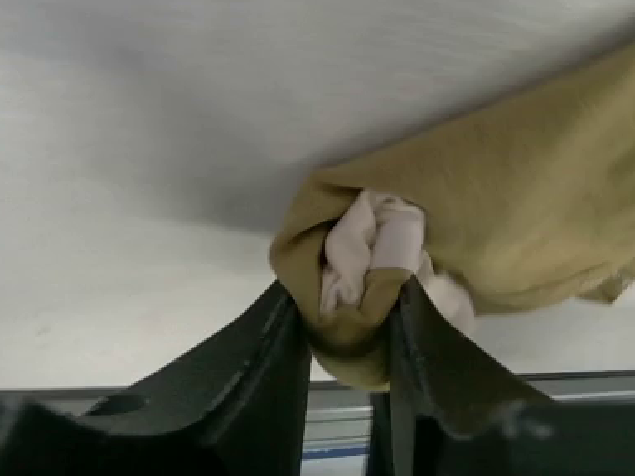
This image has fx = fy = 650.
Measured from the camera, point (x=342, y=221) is 13.4 cm away.
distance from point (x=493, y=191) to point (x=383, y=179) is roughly 2.3 cm
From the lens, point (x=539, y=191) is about 13.2 cm away.
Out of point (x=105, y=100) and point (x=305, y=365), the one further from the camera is point (x=305, y=365).
